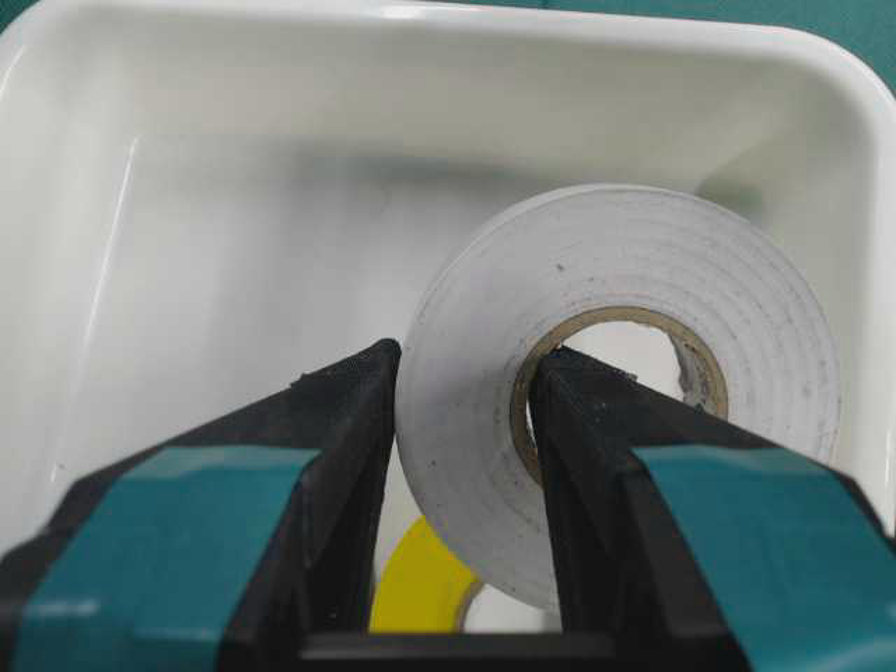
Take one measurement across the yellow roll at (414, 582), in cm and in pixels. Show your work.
Real span ≈ 2.0 cm
Edge pixels: (385, 569), (466, 606)
Span in the image = sqrt((466 - 385)^2 + (606 - 569)^2) = 89 px
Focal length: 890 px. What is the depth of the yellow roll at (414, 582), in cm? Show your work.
Distance = focal length * real span / span in the image = 890 * 2.0 / 89 = 20.0 cm
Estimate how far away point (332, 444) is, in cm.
10.2
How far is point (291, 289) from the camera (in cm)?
23.5
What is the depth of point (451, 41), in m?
0.205
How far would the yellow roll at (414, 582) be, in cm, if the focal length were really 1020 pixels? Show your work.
Distance = focal length * real span / span in the image = 1020 * 2.0 / 89 = 22.9 cm
